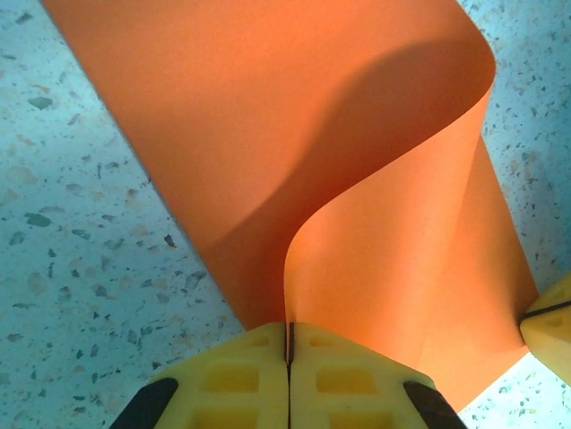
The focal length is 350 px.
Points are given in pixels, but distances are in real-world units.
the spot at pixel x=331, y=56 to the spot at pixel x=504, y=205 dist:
8.0 centimeters.
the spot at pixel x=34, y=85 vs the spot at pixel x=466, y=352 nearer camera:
The spot at pixel x=34, y=85.
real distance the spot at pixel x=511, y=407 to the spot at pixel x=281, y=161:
13.0 centimeters.
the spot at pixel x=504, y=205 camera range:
12.2 centimeters.
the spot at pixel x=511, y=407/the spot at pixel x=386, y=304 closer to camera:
The spot at pixel x=386, y=304.
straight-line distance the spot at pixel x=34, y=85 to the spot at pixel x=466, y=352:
15.0 centimeters.
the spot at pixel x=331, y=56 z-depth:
9.6 centimeters.
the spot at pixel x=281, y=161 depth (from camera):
9.5 centimeters.
